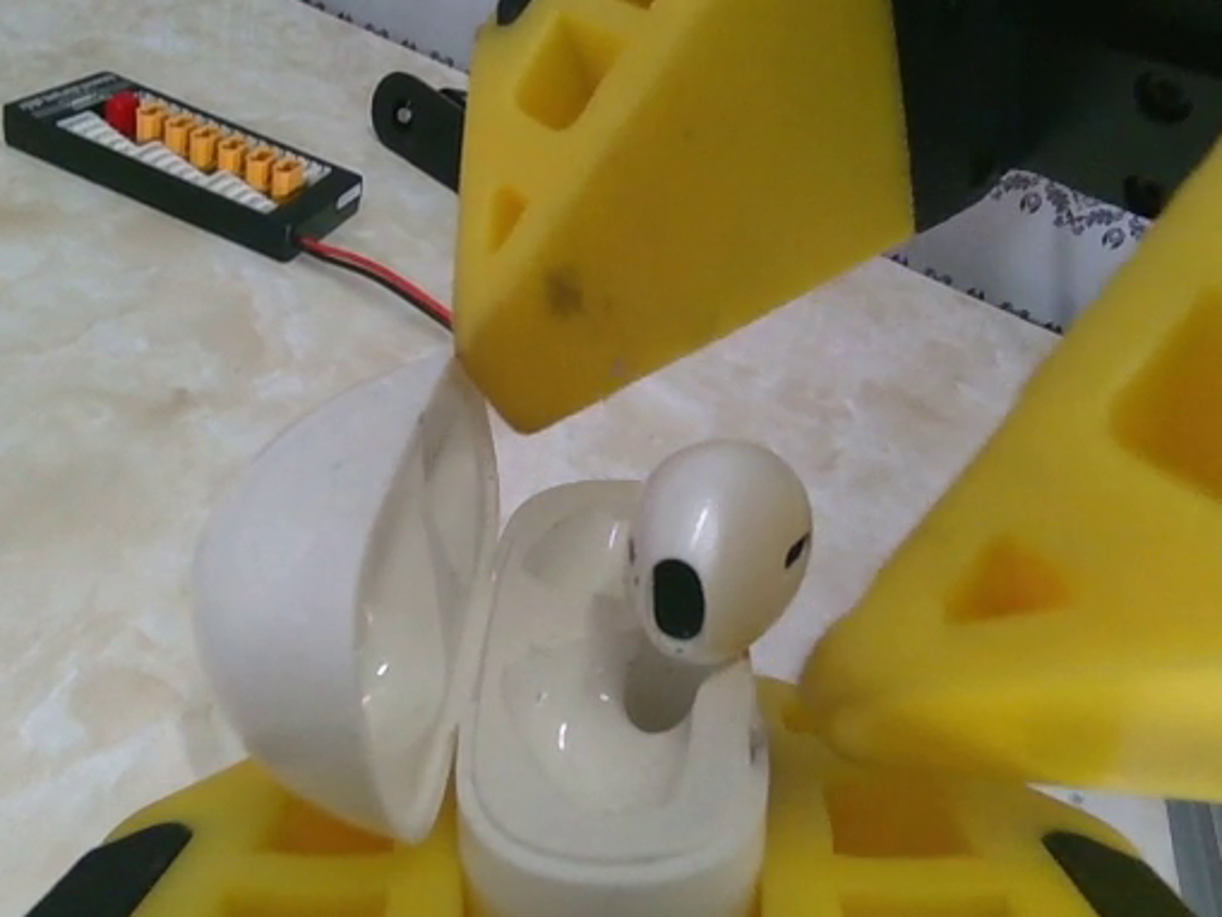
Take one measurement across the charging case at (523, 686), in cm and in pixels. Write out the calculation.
Actual size ≈ 4.1 cm
Opposite edges: (254, 463), (755, 878)
Size in pixels = √((755 - 254)² + (878 - 463)²) = 651 px
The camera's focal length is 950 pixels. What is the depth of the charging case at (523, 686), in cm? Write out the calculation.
Distance from the camera = focal length · actual size / size in pixels = 950 · 4.1 / 651 = 6.0 cm
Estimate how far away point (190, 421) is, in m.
0.321
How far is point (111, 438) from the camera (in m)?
0.305
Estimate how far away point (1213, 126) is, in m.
0.098
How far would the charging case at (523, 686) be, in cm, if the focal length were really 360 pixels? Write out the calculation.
Distance from the camera = focal length · actual size / size in pixels = 360 · 4.1 / 651 = 2.3 cm
